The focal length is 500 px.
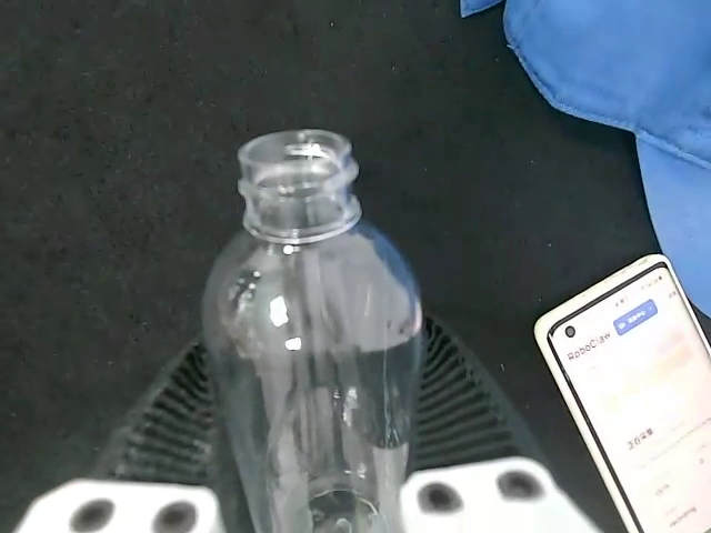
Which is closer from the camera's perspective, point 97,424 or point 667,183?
point 97,424

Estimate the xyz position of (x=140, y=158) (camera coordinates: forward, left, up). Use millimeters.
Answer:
(197, 81, 40)

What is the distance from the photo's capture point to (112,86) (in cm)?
19.8

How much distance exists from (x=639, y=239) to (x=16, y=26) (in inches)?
10.79

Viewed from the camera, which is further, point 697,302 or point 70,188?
point 697,302

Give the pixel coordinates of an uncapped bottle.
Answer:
(301, 200)

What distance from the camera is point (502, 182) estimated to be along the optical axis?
22.0cm

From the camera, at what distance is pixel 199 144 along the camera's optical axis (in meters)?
0.201

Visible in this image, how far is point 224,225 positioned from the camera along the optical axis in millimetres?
199

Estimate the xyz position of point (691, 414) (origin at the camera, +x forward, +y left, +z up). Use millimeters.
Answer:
(225, -153, -69)

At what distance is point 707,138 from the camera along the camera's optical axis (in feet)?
0.666

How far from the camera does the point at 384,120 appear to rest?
214mm

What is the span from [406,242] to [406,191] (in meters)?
0.022

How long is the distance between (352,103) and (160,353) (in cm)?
12.6

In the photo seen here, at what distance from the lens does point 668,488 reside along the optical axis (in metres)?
0.220

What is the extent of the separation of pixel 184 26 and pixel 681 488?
290 millimetres

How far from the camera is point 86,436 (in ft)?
0.604
